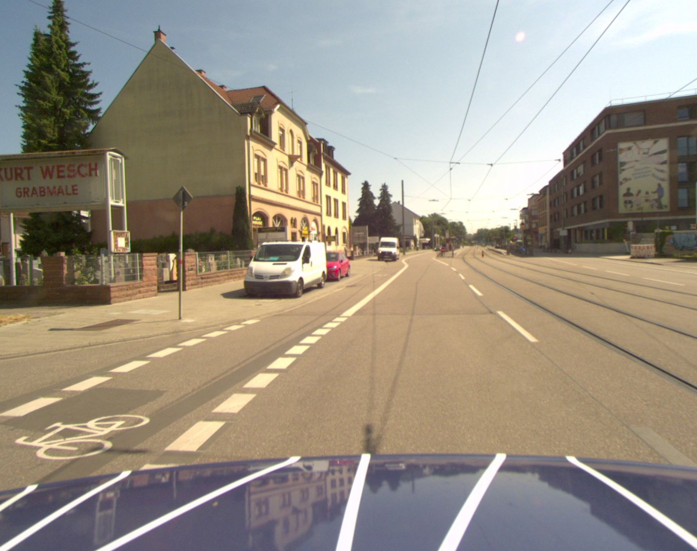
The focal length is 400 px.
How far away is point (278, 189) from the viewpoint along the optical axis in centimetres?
3109

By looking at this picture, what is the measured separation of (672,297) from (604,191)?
45.0 m

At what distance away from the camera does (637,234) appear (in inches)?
1492

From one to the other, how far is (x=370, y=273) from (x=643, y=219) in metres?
38.4

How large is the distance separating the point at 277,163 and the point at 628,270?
24371 mm

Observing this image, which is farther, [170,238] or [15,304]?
[170,238]

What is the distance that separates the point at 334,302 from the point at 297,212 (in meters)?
23.1

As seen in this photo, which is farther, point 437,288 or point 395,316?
point 437,288

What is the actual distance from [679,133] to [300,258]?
5066 cm

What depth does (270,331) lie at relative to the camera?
8489 mm

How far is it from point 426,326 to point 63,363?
6265mm

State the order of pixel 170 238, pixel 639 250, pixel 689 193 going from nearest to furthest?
pixel 170 238, pixel 639 250, pixel 689 193

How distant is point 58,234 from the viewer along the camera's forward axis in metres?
27.7

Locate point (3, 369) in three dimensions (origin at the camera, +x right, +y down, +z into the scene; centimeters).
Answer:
(-510, 137, 625)

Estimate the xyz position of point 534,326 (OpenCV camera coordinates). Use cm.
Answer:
(366, 98, 772)

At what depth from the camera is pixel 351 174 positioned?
53187mm

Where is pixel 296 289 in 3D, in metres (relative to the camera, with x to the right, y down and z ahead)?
(-1.70, 0.43, 13.38)

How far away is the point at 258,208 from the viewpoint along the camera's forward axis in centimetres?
2782

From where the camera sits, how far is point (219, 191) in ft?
88.0

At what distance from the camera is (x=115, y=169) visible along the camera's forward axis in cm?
1261

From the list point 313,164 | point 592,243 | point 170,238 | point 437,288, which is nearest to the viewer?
point 437,288

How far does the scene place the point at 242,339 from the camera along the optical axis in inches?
307
